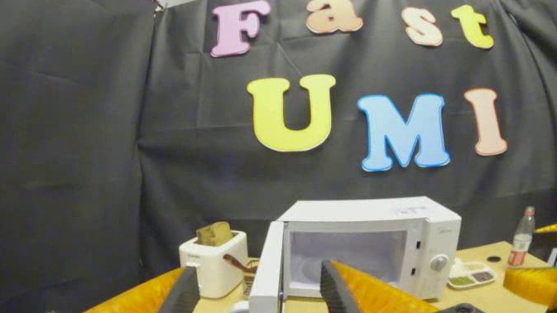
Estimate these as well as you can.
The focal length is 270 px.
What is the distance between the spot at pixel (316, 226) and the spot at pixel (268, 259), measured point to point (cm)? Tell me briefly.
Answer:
I get 22.4 centimetres.
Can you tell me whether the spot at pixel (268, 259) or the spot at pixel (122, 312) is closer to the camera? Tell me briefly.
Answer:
Going with the spot at pixel (122, 312).
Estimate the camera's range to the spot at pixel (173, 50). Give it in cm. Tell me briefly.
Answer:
Estimated at 111.1 centimetres.
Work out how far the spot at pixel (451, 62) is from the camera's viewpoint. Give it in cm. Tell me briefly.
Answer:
91.3 centimetres.
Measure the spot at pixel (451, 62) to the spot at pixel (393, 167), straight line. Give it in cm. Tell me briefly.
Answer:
Looks like 60.8 centimetres.
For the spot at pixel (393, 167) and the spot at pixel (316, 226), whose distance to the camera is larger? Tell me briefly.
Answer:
The spot at pixel (393, 167) lies farther out.
